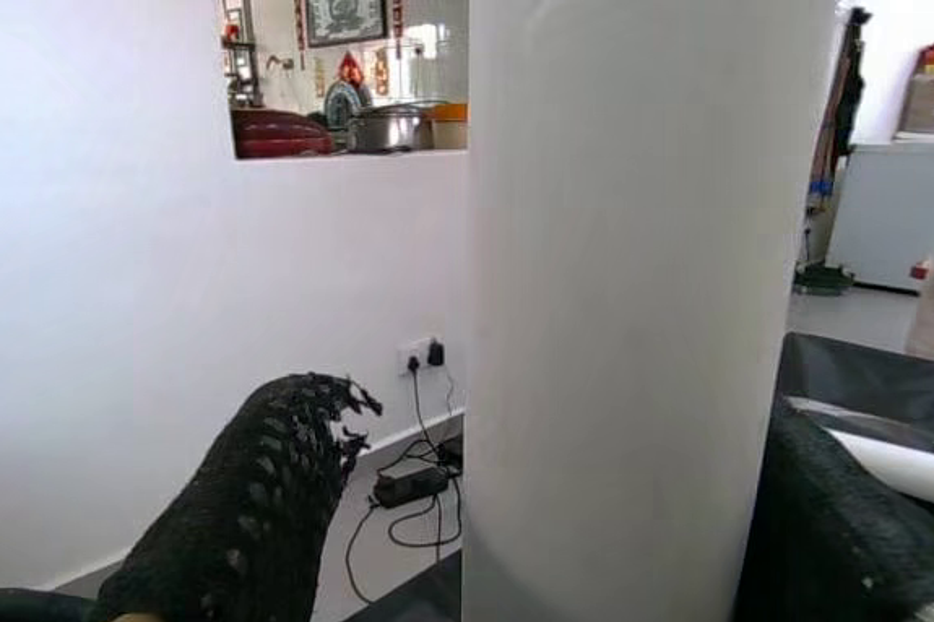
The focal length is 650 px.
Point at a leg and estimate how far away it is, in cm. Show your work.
Location: (639, 390)
Edge pixels: (468, 387), (772, 391)
Size in pixels = sqrt((772 - 468)^2 + (391 - 387)^2) = 304 px
Real size ≈ 3.1 cm
Distance = focal length * real size / size in pixels = 650 * 3.1 / 304 = 6.6 cm
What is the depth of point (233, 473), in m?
0.07
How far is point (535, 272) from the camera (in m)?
0.06
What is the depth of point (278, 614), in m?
0.07
